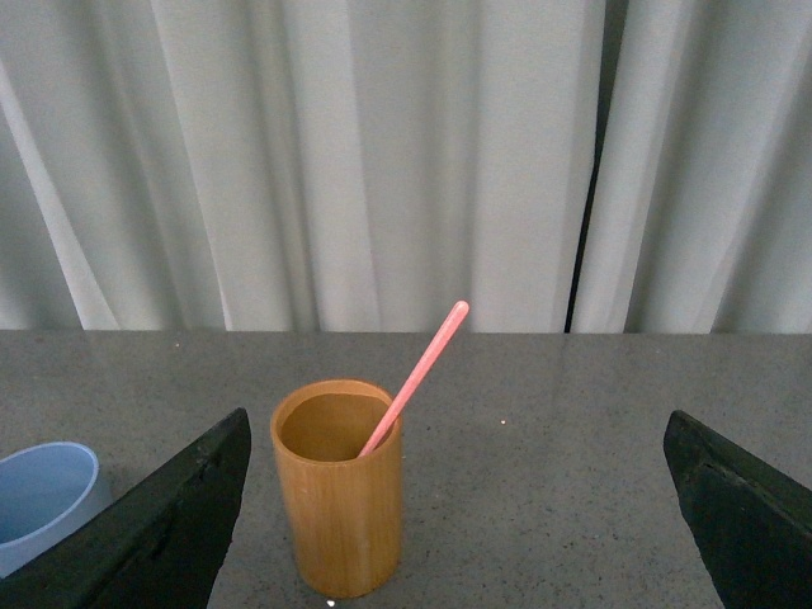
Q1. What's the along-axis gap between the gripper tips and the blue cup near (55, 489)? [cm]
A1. About 15.6 cm, forward only.

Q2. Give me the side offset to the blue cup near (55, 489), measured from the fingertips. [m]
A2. Roughly 0.247 m left for the blue cup near (55, 489).

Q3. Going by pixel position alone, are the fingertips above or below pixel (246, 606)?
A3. The fingertips appear above pixel (246, 606) in the 2D image.

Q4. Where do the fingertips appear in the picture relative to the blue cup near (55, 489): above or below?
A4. The fingertips appear above the blue cup near (55, 489) in the picture.

